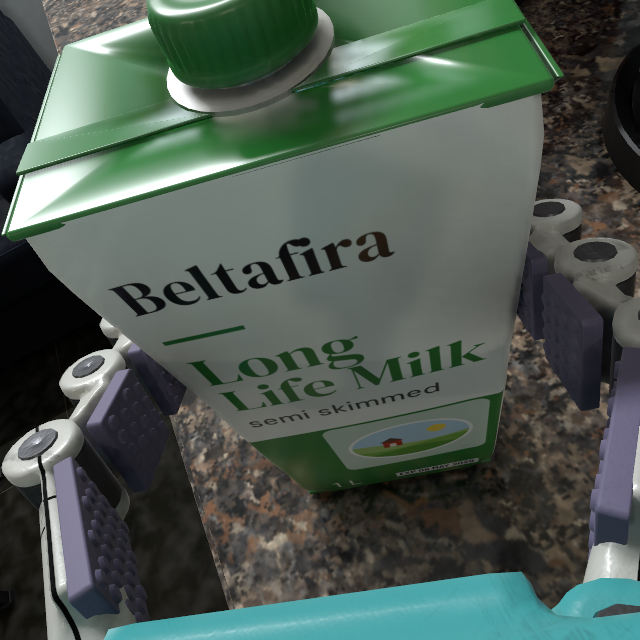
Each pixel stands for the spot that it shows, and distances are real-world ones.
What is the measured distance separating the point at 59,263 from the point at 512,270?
8.7 centimetres

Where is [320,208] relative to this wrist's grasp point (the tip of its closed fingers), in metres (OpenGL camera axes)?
(-0.004, 0.005, 0.066)

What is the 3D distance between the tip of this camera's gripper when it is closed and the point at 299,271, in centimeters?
5.5

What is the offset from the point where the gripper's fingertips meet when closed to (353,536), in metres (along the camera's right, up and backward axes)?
(0.011, -0.111, -0.077)

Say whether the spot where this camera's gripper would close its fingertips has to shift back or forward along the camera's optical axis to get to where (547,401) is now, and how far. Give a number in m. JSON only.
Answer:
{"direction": "forward", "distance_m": 0.086}

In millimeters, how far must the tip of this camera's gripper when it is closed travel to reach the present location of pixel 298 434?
55

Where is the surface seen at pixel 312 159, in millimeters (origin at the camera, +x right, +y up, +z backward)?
(-1, 24, -75)

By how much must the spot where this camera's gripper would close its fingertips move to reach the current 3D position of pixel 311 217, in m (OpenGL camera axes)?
(-0.005, 0.004, 0.065)

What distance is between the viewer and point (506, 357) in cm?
13.9

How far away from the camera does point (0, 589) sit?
121.2 cm

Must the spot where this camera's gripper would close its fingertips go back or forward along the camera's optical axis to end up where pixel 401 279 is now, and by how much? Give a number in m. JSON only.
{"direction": "back", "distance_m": 0.048}

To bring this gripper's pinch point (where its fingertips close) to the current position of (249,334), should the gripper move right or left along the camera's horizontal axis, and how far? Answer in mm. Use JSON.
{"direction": "left", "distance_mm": 20}

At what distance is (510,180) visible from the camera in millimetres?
82

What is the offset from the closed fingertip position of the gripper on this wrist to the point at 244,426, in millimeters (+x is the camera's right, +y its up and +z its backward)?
(-27, -47, -8)

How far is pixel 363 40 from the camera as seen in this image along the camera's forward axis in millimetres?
84

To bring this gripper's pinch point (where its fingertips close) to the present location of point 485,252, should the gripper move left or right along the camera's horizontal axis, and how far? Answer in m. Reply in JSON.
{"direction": "right", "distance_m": 0.028}

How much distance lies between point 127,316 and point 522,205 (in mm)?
78

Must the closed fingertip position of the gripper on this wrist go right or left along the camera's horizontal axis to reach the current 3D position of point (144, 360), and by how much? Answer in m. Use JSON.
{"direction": "left", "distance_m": 0.046}

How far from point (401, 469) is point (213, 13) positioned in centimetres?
18.8

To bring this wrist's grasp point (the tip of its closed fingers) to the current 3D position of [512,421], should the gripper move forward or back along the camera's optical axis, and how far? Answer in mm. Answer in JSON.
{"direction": "forward", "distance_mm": 86}
